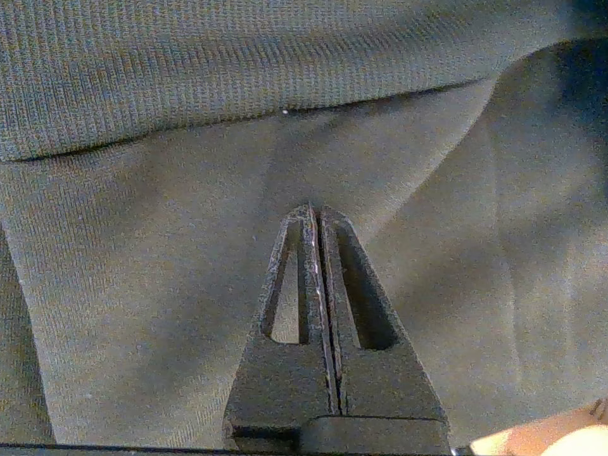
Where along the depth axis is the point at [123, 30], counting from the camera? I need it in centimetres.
Around 9.9 cm.
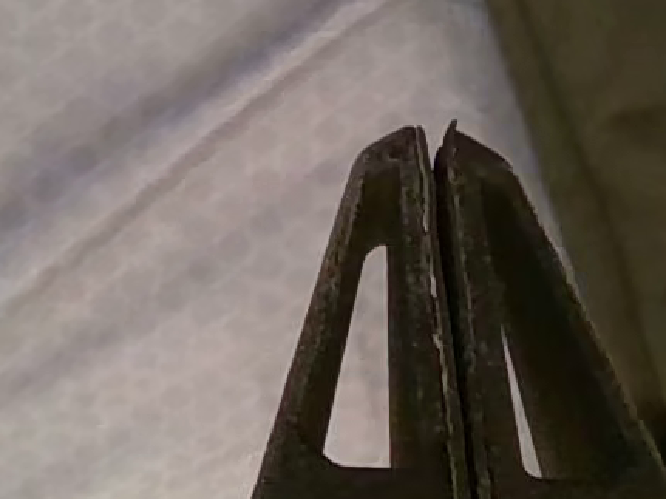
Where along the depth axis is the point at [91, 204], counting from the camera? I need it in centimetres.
Around 18.4 cm.
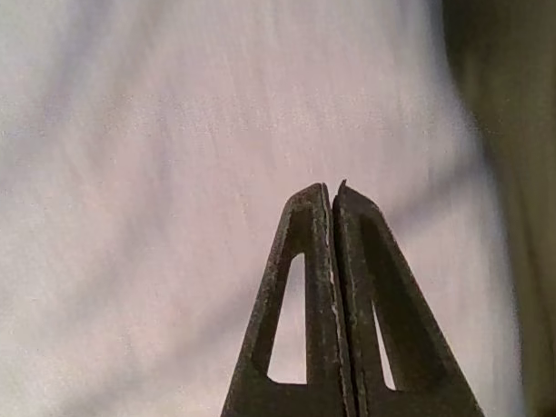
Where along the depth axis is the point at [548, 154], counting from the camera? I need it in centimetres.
Around 22.8 cm.
